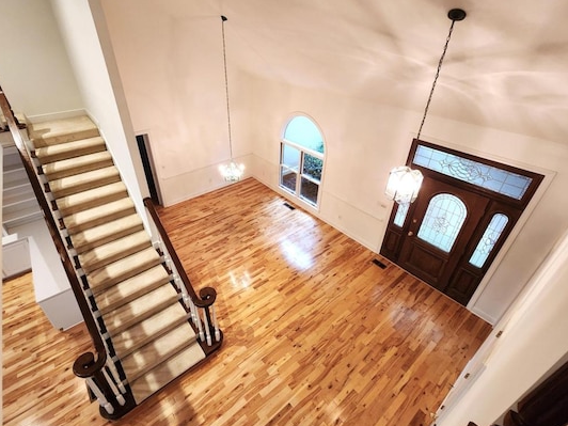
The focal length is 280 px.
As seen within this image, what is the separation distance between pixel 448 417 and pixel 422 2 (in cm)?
288

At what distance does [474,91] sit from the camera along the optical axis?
300cm

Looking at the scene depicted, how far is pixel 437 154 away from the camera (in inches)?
167

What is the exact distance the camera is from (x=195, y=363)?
137 inches

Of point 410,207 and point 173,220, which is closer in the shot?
point 410,207

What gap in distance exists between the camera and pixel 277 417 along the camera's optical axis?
10.4 feet

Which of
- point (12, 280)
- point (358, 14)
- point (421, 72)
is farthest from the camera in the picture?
point (12, 280)

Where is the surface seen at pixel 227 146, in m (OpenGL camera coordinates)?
(-1.48, 1.73, -6.98)

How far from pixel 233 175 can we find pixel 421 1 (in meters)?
3.74

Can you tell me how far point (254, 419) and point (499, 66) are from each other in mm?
4148

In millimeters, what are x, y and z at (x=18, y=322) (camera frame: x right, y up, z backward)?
(-3956, -1627, -3881)

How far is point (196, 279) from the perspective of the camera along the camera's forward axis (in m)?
4.70

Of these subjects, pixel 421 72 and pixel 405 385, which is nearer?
pixel 421 72

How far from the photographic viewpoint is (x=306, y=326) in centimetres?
415

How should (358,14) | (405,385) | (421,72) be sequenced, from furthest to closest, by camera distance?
(405,385), (421,72), (358,14)

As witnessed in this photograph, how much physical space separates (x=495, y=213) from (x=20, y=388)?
6.33 metres

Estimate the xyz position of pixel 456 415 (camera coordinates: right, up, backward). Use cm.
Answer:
(95, -112, -169)

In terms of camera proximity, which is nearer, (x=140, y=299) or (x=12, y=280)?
(x=140, y=299)

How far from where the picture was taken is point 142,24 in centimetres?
444

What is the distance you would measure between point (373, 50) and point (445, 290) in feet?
12.6

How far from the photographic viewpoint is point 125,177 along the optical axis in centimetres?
396

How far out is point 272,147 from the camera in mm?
6811

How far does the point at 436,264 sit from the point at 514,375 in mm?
4160
